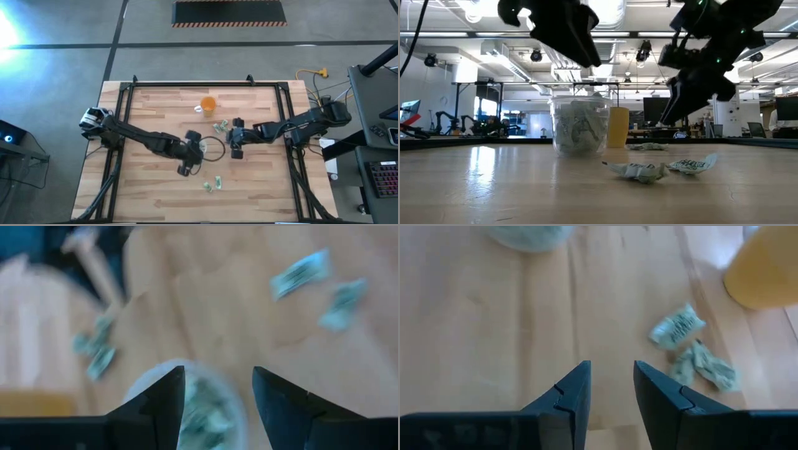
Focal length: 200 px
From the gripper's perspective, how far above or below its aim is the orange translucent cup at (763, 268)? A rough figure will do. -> Up 50mm.
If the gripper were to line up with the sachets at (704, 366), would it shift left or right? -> Right.
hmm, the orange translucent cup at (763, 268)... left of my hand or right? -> Right.
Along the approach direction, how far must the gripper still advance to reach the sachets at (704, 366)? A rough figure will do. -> 55mm.
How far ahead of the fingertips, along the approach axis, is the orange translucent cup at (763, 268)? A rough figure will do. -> 77mm.
